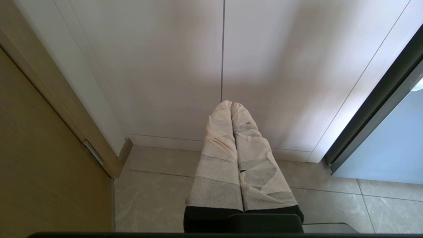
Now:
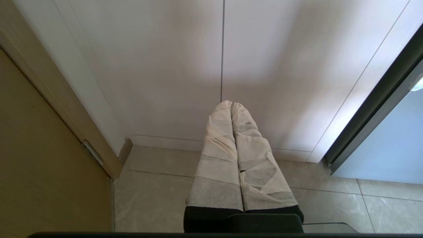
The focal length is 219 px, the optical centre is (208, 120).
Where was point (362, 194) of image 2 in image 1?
[362, 194]
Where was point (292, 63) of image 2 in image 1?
[292, 64]
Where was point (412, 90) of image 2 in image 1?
[412, 90]
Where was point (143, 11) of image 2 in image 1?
[143, 11]
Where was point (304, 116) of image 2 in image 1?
[304, 116]
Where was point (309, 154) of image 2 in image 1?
[309, 154]
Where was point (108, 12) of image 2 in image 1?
[108, 13]
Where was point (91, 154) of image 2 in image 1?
[92, 154]
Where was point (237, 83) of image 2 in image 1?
[237, 83]
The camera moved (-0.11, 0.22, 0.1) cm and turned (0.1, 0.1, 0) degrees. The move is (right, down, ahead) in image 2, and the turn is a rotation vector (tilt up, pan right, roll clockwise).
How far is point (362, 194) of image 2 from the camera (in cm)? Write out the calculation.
In image 1: (362, 194)
Lens distortion: small
Corrected for the turn = (362, 194) rotated by (-0.1, -0.1, 0) degrees = (362, 194)
Parallax in x = 362 - 362 = 0 px, too small to triangulate
Estimated depth ≈ 103.5 cm
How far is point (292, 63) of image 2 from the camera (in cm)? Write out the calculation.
In image 1: (292, 64)
Lens distortion: small
Corrected for the turn = (292, 64) rotated by (-0.1, -0.1, 0) degrees = (292, 64)
Parallax in y = 64 - 63 = 1 px, too small to triangulate
Estimated depth ≈ 70.3 cm
